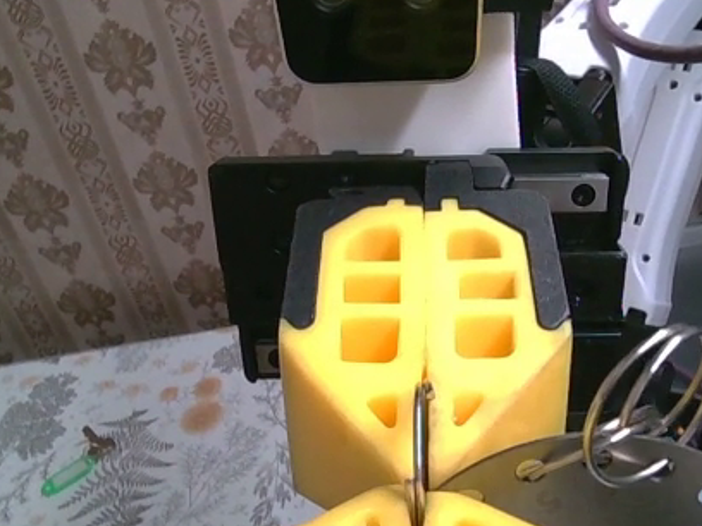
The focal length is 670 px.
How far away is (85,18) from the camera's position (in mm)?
645

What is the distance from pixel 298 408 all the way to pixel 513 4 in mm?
93

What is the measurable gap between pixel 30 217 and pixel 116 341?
18.6 centimetres

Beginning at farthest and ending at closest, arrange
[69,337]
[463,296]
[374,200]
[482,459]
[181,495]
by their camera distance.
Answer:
1. [69,337]
2. [181,495]
3. [374,200]
4. [463,296]
5. [482,459]

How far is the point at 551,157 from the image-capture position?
6.43 inches

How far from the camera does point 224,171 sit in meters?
0.157

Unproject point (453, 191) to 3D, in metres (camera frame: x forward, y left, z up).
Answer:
(0.141, -0.022, 0.015)

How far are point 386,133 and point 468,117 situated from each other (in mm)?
20

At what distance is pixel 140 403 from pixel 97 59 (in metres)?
0.339

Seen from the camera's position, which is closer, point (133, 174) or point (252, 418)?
point (252, 418)

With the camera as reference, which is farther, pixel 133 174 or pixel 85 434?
pixel 133 174

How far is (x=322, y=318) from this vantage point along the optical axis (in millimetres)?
116

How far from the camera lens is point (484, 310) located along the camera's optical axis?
11.4 centimetres

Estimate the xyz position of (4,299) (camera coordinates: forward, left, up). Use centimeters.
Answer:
(81.6, 40.6, -4.4)

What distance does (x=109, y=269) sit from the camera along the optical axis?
2.612ft

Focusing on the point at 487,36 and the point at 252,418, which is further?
the point at 252,418

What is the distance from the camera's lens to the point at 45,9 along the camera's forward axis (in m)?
0.639

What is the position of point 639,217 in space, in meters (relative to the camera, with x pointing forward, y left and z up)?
(0.430, -0.191, 0.030)

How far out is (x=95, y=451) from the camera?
0.644m

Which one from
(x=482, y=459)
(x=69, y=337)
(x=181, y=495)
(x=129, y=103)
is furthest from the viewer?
(x=69, y=337)

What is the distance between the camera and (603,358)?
16.5 centimetres

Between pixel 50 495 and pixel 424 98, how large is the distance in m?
0.584

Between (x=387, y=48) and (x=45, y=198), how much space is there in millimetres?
691
